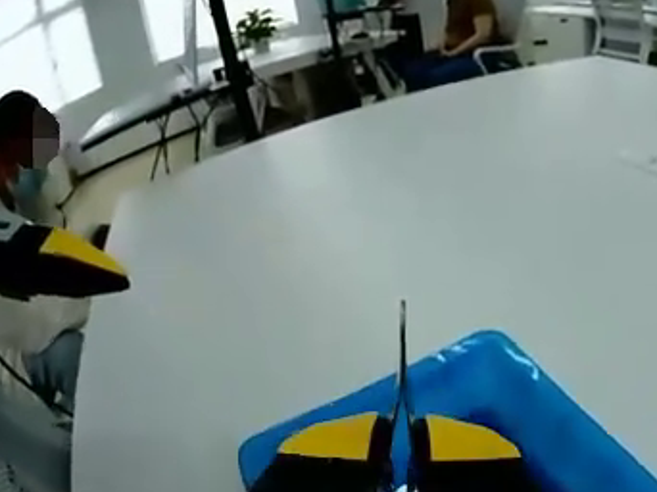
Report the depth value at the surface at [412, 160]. It's roughly 18.1in from the lens.
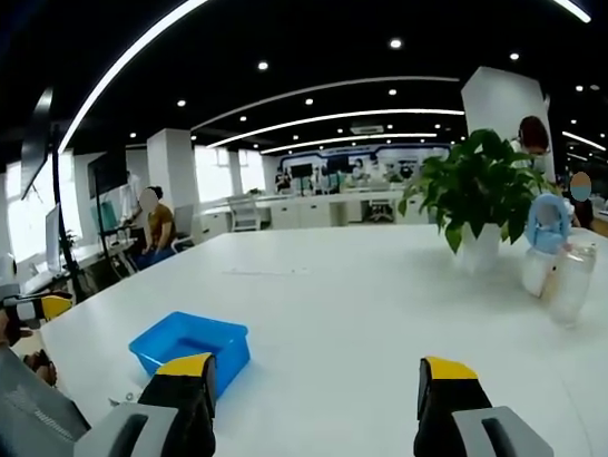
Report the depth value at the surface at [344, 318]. It's roughly 15.2in from the lens.
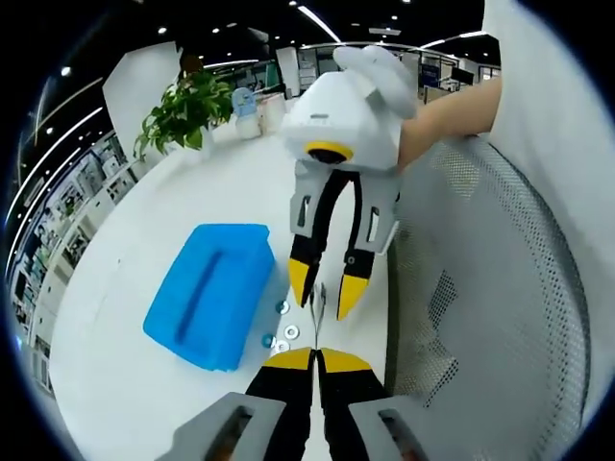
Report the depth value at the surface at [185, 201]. It's roughly 16.4in from the lens.
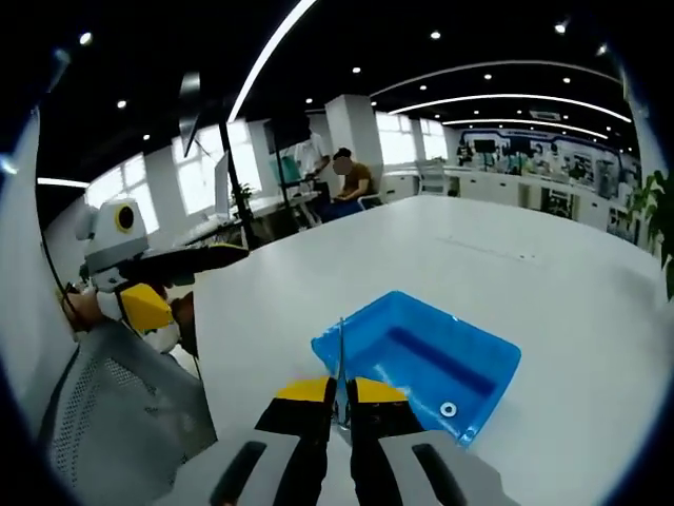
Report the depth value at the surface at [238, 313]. It's roughly 14.7in from the lens.
